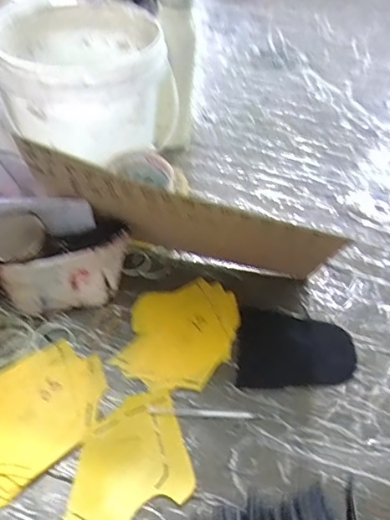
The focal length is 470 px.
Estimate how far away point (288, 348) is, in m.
0.507
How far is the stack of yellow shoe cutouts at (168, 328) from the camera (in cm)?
52.4
